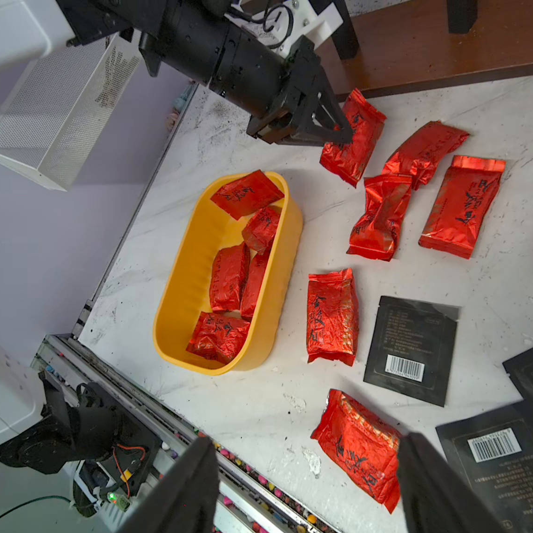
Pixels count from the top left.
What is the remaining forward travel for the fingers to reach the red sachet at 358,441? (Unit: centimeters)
13.0
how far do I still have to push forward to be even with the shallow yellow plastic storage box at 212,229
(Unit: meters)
0.391
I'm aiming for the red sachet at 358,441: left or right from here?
right
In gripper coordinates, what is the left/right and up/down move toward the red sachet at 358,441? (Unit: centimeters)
right 4.8, then down 16.8
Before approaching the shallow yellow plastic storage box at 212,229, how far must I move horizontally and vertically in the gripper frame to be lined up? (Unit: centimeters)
left 14.3, then down 7.0
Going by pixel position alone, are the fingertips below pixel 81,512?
no
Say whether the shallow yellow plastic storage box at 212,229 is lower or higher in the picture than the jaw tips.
higher
